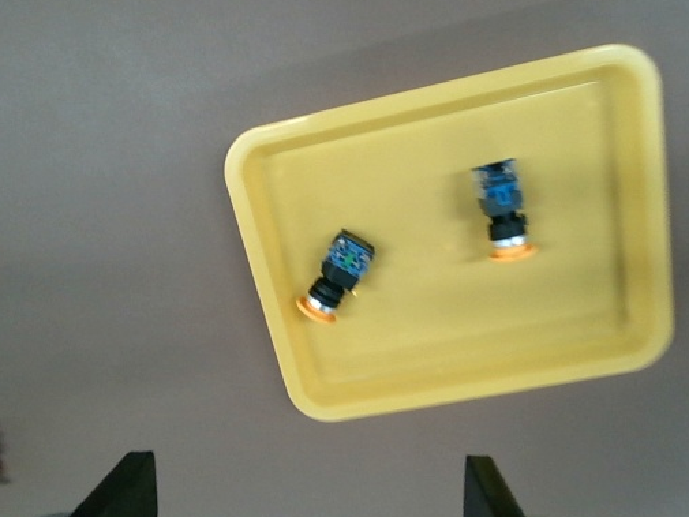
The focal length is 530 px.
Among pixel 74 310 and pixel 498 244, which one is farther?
pixel 74 310

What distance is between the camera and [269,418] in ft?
1.682

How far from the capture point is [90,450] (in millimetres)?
540

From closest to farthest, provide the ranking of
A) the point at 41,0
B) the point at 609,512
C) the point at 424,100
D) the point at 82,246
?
the point at 424,100, the point at 41,0, the point at 82,246, the point at 609,512

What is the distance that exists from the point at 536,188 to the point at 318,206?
18.2 cm

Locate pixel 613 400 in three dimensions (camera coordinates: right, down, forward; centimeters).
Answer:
(24.9, 13.1, 47.8)

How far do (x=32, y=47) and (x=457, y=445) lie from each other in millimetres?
512

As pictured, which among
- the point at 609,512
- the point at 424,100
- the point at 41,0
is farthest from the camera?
the point at 609,512

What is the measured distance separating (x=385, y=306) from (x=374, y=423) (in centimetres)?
12.2

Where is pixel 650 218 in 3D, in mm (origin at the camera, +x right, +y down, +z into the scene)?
(241, -31, 412)

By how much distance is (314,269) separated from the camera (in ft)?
1.532

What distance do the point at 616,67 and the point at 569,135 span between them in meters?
0.058

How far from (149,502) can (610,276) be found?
421mm

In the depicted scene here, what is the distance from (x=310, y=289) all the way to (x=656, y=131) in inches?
11.62

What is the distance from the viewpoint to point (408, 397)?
46.9 centimetres

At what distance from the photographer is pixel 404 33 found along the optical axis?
411 millimetres

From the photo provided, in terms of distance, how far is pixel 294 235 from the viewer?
0.460 meters

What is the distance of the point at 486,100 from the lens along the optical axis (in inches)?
16.17

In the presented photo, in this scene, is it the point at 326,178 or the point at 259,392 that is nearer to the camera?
the point at 326,178

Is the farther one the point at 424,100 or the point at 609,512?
the point at 609,512

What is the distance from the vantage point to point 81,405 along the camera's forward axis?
52.6cm

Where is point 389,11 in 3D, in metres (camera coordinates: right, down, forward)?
(0.034, -0.188, 0.407)

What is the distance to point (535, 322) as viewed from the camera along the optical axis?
0.466 m
